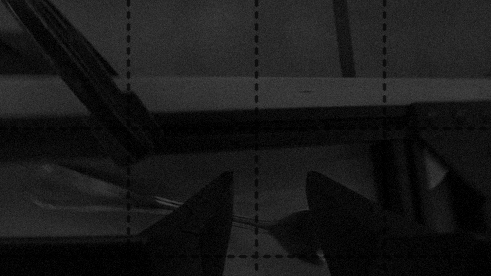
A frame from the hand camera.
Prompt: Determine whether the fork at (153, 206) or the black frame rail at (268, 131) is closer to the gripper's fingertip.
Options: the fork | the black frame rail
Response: the black frame rail

